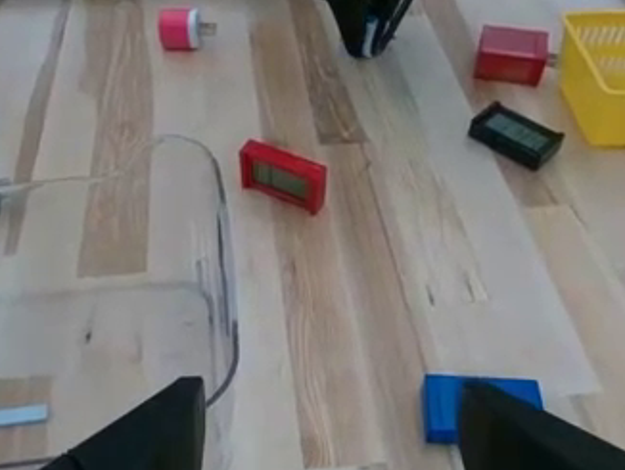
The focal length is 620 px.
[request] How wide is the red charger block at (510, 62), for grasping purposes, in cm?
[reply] 5.6 cm
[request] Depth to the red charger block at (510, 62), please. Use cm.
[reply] 52.5 cm
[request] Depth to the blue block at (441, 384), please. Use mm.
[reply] 342 mm
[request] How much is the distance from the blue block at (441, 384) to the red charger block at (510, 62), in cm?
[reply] 32.6 cm
